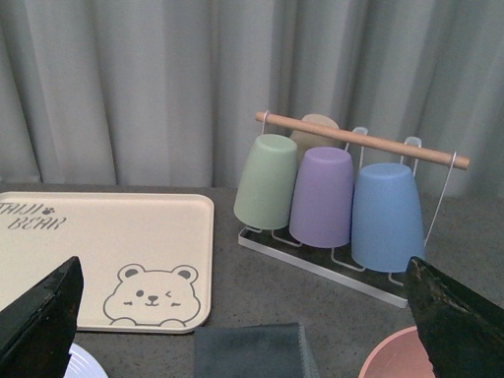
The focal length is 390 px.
Query: Tell me the sideways distance I'd have to cover to line up with the grey cloth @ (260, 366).
Result: 2 in right
Query: How far from the tips of my gripper is the pink bowl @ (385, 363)?
Result: 11 in
Query: remaining fingertip advance to the grey cloth?
Result: 7 in
Query: Based on the hand-eye camera, up or down to aim at the grey cloth?
Result: Down
